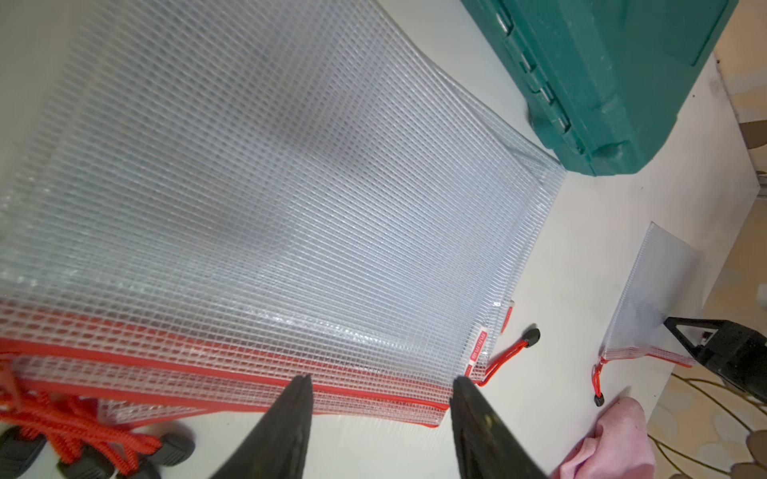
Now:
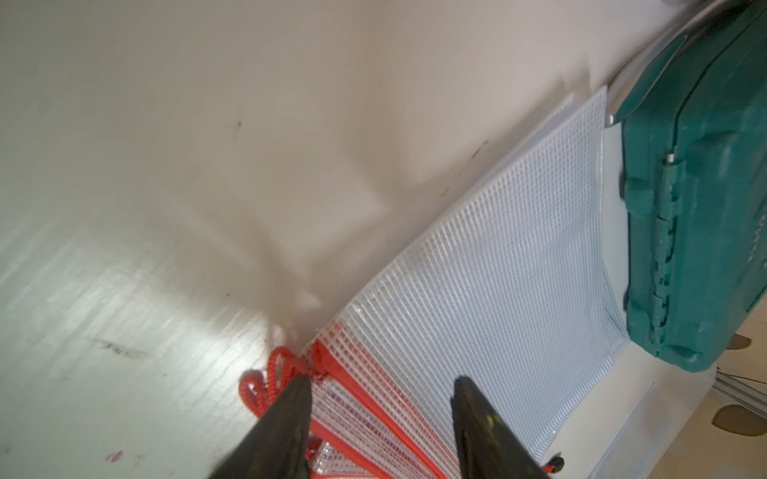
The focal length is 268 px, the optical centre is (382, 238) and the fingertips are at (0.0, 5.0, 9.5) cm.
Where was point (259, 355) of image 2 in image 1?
out of view
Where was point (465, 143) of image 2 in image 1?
out of view
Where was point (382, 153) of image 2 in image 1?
out of view
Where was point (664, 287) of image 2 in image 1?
[532, 74]
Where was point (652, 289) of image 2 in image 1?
[527, 85]
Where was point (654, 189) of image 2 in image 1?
out of view
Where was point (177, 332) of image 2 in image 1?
out of view
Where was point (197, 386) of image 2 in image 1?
out of view
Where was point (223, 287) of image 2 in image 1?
out of view
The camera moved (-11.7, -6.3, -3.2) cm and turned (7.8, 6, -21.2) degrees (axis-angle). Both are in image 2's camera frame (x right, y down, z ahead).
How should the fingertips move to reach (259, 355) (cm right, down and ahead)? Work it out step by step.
In image 1: out of view, so can't triangulate
Estimated depth: about 10.7 cm
Right of the camera: about -4.9 cm
Down from the camera: about 4.4 cm
Offset = (right, down, depth) - fingertips = (-4.9, 4.4, 10.7) - (0.0, 5.0, 9.5) = (-4.9, -0.6, 1.2) cm
Between the fingers? maybe
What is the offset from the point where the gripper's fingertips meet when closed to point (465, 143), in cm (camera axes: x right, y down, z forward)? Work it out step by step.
In image 1: out of view, so can't triangulate
Estimated depth: about 11.6 cm
Right of the camera: about 3.6 cm
Down from the camera: about -3.9 cm
Offset = (right, down, depth) - fingertips = (3.6, -3.9, 11.6) - (0.0, 5.0, 9.5) = (3.6, -8.9, 2.1) cm
Between the fingers? no
